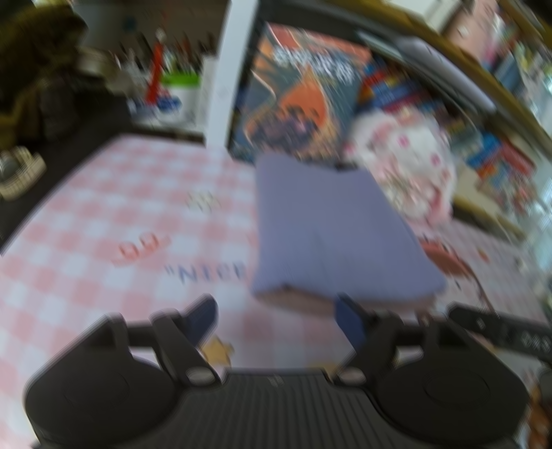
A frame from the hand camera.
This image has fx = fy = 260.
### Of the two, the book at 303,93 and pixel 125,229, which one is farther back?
the book at 303,93

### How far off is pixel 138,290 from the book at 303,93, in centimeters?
32.6cm

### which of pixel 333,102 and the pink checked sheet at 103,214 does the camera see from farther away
pixel 333,102

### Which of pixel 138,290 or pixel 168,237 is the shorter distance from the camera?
pixel 138,290

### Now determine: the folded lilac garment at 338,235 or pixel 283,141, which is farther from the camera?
pixel 283,141

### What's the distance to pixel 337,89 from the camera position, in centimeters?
31.9cm

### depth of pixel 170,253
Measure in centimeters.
23.2cm

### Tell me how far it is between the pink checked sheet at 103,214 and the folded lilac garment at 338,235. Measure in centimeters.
25.2cm

